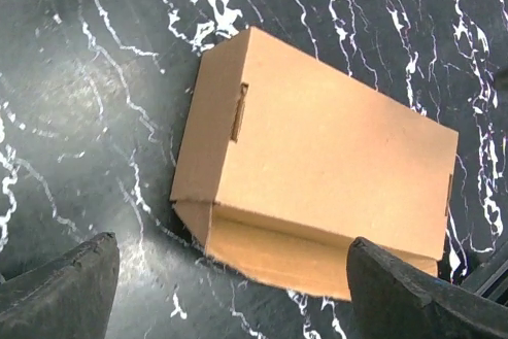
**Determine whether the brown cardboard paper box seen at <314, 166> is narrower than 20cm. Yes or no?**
yes

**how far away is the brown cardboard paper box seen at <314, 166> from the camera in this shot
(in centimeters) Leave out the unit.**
24.2

